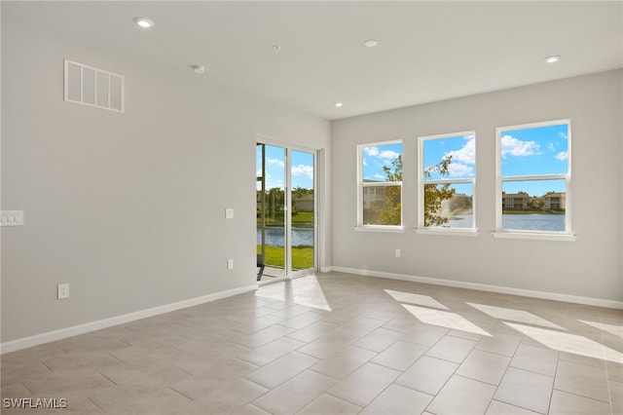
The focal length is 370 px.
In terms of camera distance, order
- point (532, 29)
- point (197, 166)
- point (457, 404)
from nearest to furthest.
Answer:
point (457, 404), point (532, 29), point (197, 166)

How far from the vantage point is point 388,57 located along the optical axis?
3.74 m

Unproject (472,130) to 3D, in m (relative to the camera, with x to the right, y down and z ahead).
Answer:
(2.19, -1.05, 5.07)

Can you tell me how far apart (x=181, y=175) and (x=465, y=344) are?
329cm

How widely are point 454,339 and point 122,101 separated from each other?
12.4ft

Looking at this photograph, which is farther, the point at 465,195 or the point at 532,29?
the point at 465,195

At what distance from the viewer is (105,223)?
350 centimetres

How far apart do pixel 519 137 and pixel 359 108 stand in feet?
7.29

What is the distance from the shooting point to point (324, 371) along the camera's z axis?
8.43 feet

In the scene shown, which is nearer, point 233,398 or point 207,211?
point 233,398

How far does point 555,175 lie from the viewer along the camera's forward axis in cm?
450

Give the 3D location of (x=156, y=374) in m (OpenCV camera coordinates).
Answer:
(-1.06, 1.14, 2.54)

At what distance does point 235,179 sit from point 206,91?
1.12m

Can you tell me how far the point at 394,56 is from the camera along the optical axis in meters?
3.71

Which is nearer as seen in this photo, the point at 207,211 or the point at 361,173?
the point at 207,211

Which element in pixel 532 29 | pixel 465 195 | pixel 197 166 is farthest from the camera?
pixel 465 195

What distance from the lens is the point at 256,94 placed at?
500 centimetres

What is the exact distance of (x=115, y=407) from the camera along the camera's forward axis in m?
2.12

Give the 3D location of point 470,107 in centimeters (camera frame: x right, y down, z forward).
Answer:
(217, -136, 507)

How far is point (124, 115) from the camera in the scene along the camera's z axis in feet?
12.0

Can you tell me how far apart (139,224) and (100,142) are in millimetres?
862

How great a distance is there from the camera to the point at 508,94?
4.76 m

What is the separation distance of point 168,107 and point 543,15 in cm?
358
